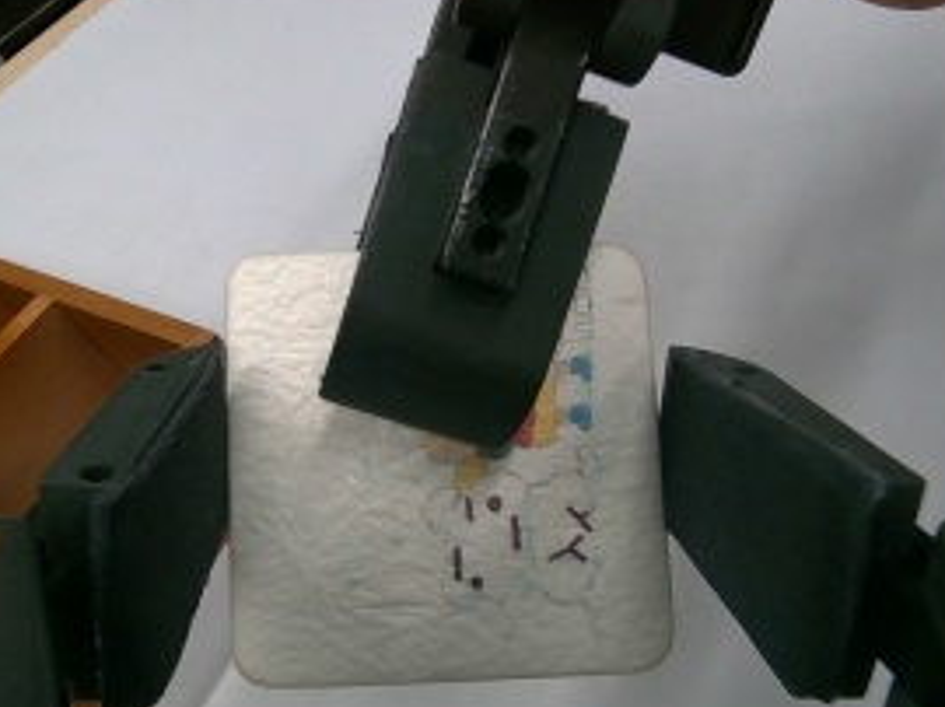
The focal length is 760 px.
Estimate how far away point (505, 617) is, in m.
0.090
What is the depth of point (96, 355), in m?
0.228
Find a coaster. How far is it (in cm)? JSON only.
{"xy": [442, 561], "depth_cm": 9.1}
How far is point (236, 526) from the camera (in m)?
0.093
